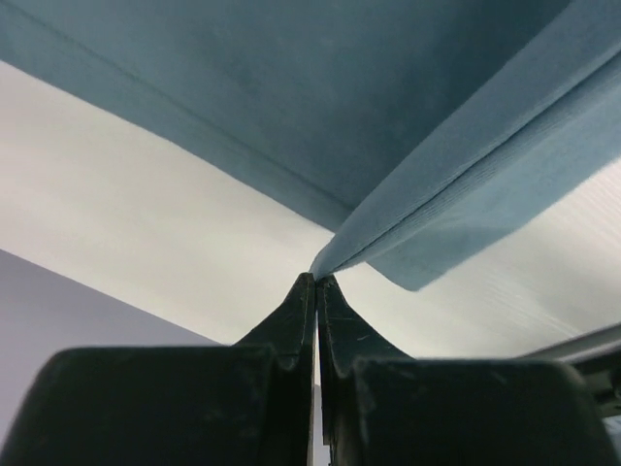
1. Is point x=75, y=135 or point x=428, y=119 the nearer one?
point x=428, y=119
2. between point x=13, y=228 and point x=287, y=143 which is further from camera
point x=13, y=228
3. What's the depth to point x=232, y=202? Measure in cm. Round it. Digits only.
22
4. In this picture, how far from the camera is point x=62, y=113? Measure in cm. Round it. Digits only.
19
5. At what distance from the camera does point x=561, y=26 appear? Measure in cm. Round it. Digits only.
11
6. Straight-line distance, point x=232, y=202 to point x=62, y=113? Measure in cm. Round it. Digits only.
10
